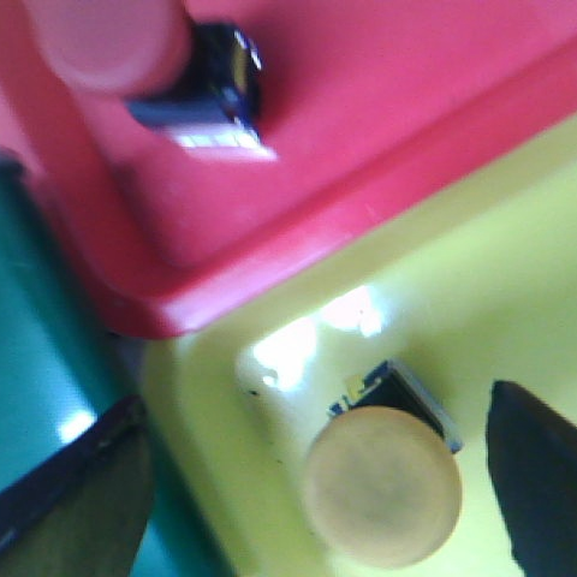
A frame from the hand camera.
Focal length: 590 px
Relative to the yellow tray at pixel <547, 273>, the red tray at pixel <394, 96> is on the left in the image.
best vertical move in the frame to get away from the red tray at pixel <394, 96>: down
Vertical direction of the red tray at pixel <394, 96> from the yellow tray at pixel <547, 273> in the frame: up
